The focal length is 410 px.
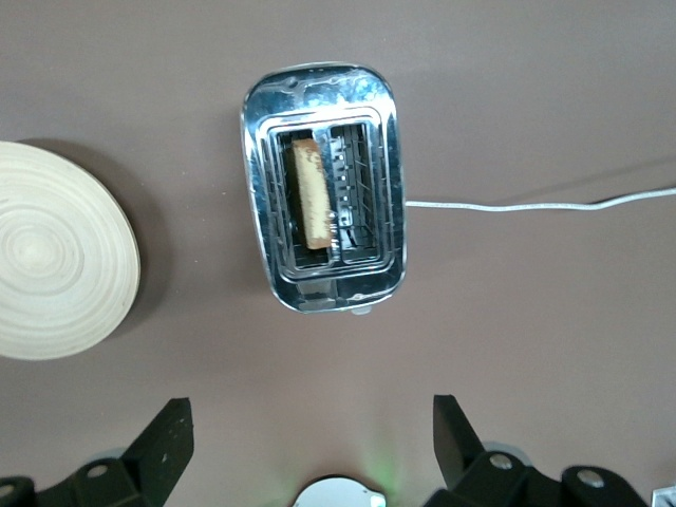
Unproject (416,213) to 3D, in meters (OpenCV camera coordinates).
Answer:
(0.112, -0.061, 0.603)

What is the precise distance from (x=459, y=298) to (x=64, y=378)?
0.639 m

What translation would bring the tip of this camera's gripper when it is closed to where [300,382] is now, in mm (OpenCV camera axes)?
(-55, 150, 508)

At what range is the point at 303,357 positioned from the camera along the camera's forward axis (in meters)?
0.659

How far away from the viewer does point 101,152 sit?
0.548 m

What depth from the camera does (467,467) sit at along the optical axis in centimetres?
11.2

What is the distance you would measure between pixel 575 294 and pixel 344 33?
534 mm

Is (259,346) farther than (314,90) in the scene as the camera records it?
Yes

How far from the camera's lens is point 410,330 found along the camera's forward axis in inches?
25.96

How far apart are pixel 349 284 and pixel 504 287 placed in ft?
1.095

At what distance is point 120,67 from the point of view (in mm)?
519

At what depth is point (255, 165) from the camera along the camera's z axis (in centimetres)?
39.3

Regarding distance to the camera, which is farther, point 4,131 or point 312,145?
point 4,131

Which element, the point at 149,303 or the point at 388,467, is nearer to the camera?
the point at 149,303

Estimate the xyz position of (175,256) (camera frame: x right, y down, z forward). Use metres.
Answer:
(-0.241, 0.001, 0.597)

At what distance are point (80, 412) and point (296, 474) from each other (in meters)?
0.376

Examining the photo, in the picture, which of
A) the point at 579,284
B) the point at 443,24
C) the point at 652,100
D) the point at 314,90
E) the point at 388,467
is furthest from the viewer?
the point at 388,467

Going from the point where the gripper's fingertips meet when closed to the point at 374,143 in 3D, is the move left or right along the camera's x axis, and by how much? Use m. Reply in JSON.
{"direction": "right", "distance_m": 0.043}

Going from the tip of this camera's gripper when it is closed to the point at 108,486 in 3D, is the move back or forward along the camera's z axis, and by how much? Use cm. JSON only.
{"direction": "back", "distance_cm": 6.6}

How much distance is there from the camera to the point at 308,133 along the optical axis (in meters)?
0.396

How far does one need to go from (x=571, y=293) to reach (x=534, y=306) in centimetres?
6.4

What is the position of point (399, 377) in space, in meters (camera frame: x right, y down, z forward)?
(0.099, 0.205, 0.683)

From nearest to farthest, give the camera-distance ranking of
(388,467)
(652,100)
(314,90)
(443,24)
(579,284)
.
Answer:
(314,90) → (443,24) → (652,100) → (579,284) → (388,467)

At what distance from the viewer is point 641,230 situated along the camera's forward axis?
638 millimetres

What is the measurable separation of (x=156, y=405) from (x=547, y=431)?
68.8 centimetres

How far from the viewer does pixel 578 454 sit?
2.501 ft

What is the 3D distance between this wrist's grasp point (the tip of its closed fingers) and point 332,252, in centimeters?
27.3
